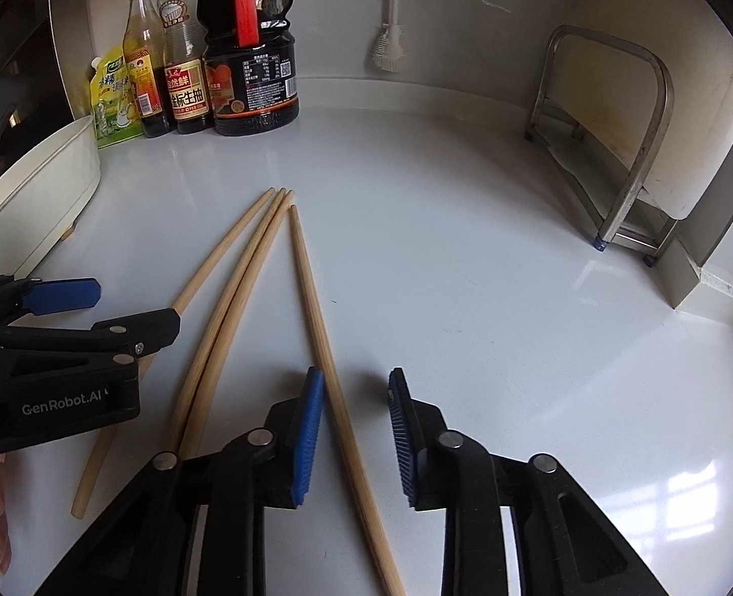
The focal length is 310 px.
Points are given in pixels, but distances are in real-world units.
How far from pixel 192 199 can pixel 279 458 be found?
218mm

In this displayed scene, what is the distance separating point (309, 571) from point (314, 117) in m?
0.394

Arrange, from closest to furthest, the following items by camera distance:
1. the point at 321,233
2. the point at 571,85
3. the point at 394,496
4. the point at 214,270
the point at 394,496 < the point at 214,270 < the point at 321,233 < the point at 571,85

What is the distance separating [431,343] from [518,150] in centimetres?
28.3

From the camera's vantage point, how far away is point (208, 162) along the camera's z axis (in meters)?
0.251

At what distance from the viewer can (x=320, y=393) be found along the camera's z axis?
4.46 inches

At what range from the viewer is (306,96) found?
13.12 inches

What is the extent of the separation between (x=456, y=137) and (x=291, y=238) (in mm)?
230

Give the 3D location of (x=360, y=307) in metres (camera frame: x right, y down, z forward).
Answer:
(-0.003, 0.005, 0.154)

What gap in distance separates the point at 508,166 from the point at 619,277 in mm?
150

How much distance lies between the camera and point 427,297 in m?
0.160

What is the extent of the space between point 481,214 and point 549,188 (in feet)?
0.361

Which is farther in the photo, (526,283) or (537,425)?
(526,283)

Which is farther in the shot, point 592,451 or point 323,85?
point 323,85

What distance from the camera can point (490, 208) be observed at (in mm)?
215

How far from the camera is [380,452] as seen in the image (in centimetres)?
11.2

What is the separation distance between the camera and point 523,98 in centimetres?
30.0

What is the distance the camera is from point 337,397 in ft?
0.406

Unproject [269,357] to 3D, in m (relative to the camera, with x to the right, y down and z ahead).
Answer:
(-0.044, 0.027, 0.135)

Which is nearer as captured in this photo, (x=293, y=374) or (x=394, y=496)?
(x=394, y=496)

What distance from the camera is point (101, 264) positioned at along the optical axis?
16.7cm

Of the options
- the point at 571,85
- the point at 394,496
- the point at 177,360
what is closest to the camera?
the point at 394,496

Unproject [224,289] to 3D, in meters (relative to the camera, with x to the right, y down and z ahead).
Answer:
(-0.074, -0.005, 0.152)
